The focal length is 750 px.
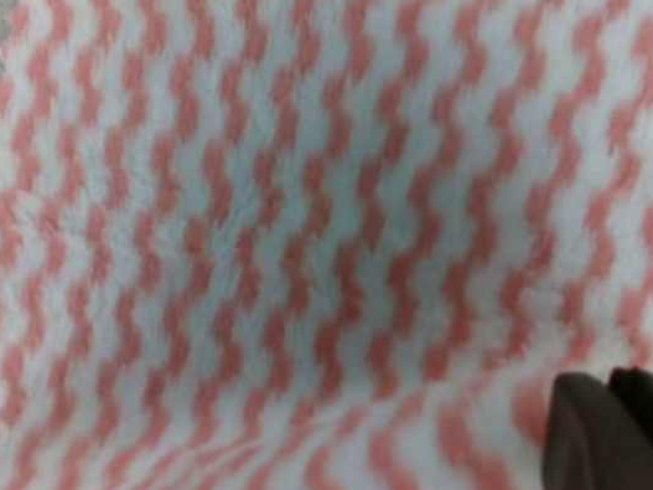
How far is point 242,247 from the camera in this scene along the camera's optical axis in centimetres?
17.7

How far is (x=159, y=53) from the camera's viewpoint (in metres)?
0.20

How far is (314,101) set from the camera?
0.19m

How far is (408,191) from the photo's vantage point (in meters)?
0.17

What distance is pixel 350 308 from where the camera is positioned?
171 millimetres

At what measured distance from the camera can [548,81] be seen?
18.1cm

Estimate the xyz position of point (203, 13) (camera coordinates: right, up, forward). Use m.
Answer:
(-0.032, 0.060, 0.198)

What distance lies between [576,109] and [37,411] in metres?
0.15

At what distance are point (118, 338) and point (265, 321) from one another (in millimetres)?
36

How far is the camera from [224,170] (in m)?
0.19

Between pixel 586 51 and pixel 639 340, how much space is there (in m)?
0.07

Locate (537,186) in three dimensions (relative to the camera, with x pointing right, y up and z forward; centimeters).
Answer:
(4.6, 1.3, 16.8)

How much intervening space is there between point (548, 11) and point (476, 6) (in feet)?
0.06

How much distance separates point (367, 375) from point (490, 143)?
0.06 meters

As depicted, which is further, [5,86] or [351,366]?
[5,86]

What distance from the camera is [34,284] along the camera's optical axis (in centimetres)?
18.4

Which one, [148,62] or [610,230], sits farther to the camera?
[148,62]

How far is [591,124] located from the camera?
6.94 inches

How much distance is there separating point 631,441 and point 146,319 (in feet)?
0.40

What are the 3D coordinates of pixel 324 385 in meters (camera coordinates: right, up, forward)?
(-0.001, -0.031, 0.168)
